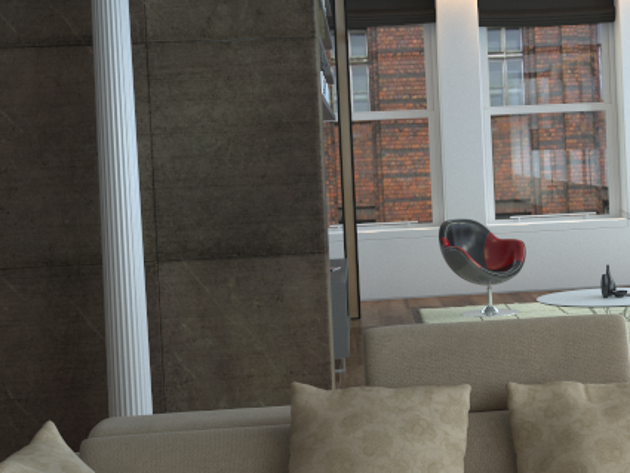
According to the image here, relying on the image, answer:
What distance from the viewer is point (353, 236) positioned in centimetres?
1156

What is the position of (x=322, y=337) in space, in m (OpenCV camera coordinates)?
(0.04, 0.47, 6.22)

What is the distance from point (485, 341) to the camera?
152 inches

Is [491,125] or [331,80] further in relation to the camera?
[491,125]

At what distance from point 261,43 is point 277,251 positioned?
965 millimetres

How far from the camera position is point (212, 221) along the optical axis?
6197 mm

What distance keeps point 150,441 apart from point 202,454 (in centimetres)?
16

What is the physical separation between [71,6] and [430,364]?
3071mm

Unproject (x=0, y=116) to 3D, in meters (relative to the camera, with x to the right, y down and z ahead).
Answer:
(-1.41, -0.55, 6.20)

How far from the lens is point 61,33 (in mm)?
6166

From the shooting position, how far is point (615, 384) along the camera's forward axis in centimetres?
375

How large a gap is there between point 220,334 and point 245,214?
1.87 feet

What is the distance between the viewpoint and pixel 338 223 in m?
13.3

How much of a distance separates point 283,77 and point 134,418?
2.48 m

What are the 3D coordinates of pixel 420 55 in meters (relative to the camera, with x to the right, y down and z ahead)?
(1.06, -1.83, 13.21)

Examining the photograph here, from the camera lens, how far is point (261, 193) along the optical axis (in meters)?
6.18

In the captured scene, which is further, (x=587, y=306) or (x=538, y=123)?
(x=538, y=123)

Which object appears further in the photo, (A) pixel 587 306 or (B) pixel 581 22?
(B) pixel 581 22

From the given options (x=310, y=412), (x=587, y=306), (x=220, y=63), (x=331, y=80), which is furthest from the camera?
(x=331, y=80)

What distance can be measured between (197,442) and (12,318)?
2.66 meters

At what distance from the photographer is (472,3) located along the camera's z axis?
12792 mm

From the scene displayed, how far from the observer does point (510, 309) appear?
11.5m

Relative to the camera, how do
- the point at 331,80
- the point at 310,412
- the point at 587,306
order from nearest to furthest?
the point at 310,412 → the point at 587,306 → the point at 331,80
